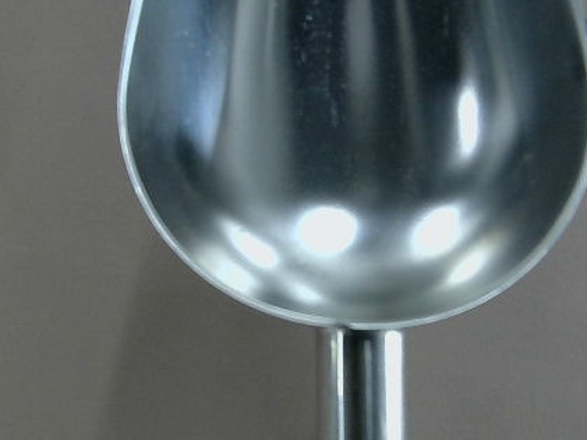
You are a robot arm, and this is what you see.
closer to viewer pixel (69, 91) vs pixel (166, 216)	pixel (166, 216)
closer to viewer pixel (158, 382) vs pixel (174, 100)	pixel (174, 100)
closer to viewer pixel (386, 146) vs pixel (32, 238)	pixel (386, 146)
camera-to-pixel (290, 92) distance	0.144 m
